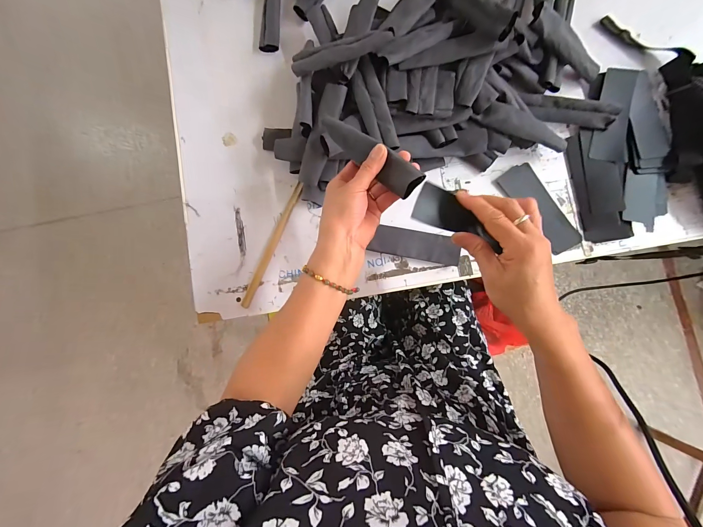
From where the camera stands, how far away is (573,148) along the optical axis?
48.4 cm

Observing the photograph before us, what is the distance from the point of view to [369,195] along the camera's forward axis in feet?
1.240

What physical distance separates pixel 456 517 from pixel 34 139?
206.1 cm

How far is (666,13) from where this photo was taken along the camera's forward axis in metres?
0.501

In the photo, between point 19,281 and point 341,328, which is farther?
point 19,281

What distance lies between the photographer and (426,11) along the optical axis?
1.465 feet

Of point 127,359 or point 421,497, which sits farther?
point 127,359

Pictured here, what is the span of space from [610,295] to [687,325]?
0.317 metres

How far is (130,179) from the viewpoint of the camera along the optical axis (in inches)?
52.69

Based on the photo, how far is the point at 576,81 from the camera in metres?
0.505

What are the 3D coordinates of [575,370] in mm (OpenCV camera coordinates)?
(216, 104, 292)

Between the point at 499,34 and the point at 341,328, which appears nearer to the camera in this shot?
the point at 499,34

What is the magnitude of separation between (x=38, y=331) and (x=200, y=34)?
1.697m

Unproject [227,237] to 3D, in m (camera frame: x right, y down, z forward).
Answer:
(-0.206, -0.043, 0.501)

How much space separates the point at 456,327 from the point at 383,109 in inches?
15.07

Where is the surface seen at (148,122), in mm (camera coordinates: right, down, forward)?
(-899, -625, 1336)

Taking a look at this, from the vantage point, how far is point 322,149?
45.2 centimetres

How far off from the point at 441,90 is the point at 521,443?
0.505m

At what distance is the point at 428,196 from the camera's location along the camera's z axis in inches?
12.80

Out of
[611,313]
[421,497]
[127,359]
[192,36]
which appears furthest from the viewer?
[127,359]

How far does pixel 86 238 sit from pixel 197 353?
73.2 cm

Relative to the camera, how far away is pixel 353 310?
22.04 inches

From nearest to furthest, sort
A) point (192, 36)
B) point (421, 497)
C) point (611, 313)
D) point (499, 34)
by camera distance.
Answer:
point (421, 497)
point (499, 34)
point (192, 36)
point (611, 313)
